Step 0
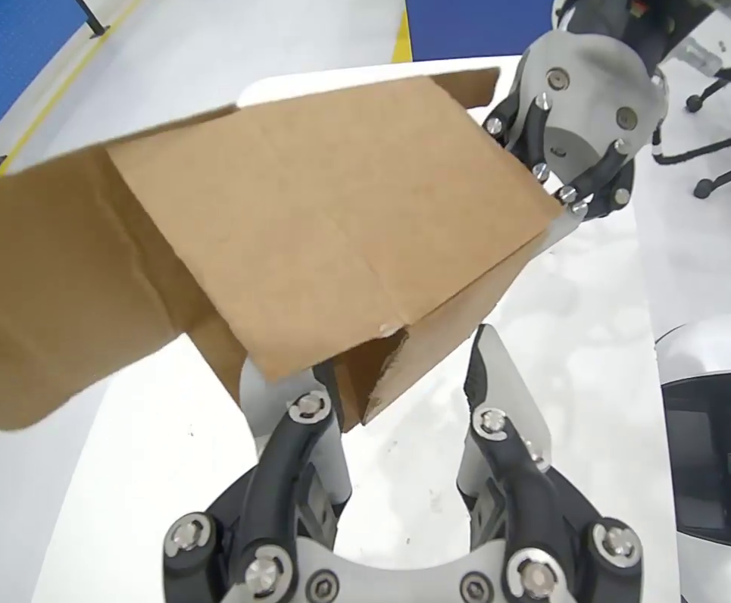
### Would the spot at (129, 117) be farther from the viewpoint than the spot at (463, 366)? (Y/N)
Y

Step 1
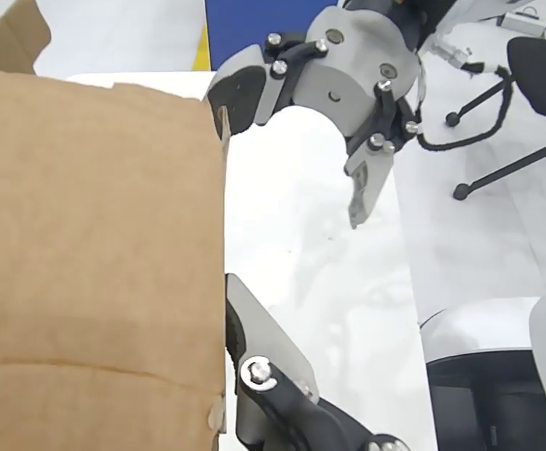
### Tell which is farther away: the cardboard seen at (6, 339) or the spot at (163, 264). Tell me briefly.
The spot at (163, 264) is farther.

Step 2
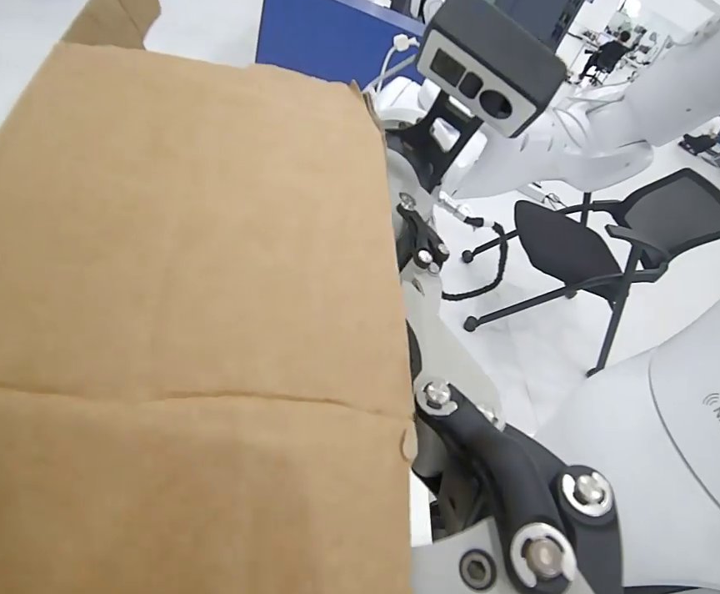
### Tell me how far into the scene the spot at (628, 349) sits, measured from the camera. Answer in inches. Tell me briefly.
Maybe 72.2 inches.

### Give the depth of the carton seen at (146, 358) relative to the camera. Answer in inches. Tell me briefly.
I'd say 2.5 inches.

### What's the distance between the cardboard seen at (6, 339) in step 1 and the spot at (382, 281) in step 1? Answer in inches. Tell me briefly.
Roughly 16.2 inches in a straight line.

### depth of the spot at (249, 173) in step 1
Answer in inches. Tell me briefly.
About 20.7 inches from the camera.

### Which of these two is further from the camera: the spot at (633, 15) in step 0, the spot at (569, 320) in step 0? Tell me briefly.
The spot at (569, 320) in step 0, by depth.

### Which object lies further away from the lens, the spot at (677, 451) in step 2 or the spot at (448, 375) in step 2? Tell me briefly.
My answer is the spot at (677, 451) in step 2.

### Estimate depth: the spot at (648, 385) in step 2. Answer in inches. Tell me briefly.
Looks like 12.2 inches.

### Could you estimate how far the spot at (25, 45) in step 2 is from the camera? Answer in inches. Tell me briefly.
It's about 81.6 inches away.

